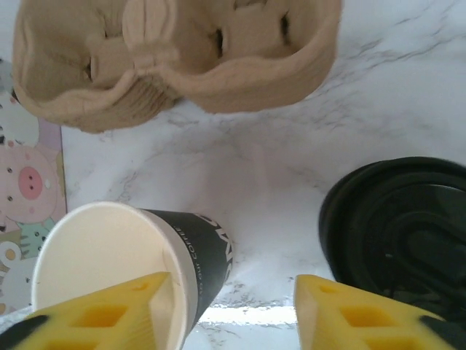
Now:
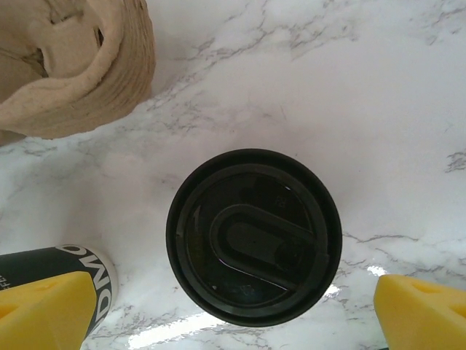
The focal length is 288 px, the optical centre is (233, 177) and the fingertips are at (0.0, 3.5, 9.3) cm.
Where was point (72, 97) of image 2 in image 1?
[276, 78]
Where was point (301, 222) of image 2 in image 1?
out of view
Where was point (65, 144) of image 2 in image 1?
[207, 120]
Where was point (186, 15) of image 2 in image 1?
[354, 12]
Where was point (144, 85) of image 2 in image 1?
[324, 77]
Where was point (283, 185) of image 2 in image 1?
out of view
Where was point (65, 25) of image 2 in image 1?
[247, 9]
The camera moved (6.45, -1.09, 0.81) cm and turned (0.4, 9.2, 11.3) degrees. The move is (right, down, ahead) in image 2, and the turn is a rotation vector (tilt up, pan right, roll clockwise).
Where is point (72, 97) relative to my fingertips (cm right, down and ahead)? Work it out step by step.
Match in image 1: (276, 78)
Lens distortion: small
Corrected for the turn = (276, 78) rotated by (-0.4, -9.2, -11.3) degrees = (210, 79)
Parallax in x = 210 - 72 = 138 px
Pixels from centre = 210 - 233 = -23 px
Depth = (focal length · move right - pixels from centre · move ahead) / parallax = (288 · 6.45 - (-23) · 0.81) / 138 = (1857.6 - (-18.63)) / 138 = 1876.23 / 138 = 13.6 cm
Right of the camera = (x - centre x) · depth / focal length = (72 - 233) · 13.6 / 288 = -7.6 cm
Down from the camera = (y - centre y) · depth / focal length = (97 - 177) · 13.6 / 288 = -3.8 cm
Offset = (right, down, depth) - fingertips = (-7.6, -3.8, 13.6) - (0.0, 3.5, 9.3) = (-7.6, -7.3, 4.3) cm
Between the fingers? no
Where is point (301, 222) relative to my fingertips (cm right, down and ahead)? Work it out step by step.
Match in image 1: out of view, so can't triangulate
Depth ≈ 14.8 cm
Right of the camera = (x - centre x) · depth / focal length = (301 - 233) · 14.8 / 288 = 3.5 cm
Down from the camera = (y - centre y) · depth / focal length = (222 - 177) · 14.8 / 288 = 2.3 cm
Offset = (right, down, depth) - fingertips = (3.5, 2.3, 14.8) - (0.0, 3.5, 9.3) = (3.5, -1.2, 5.5) cm
Between the fingers? no
